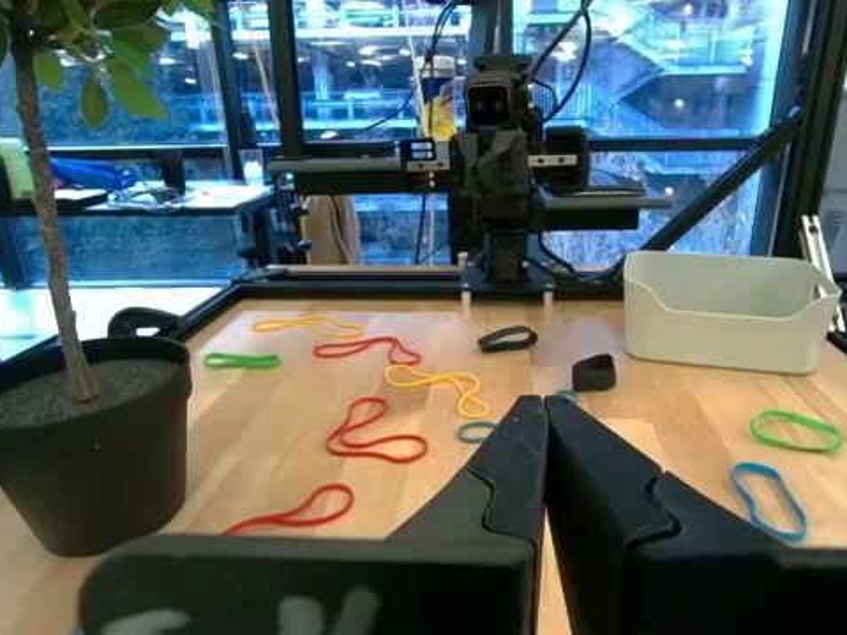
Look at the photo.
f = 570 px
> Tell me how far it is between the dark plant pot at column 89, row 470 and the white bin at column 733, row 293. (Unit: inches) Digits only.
24.5
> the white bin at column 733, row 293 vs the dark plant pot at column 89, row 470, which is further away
white bin
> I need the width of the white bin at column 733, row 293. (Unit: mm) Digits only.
180
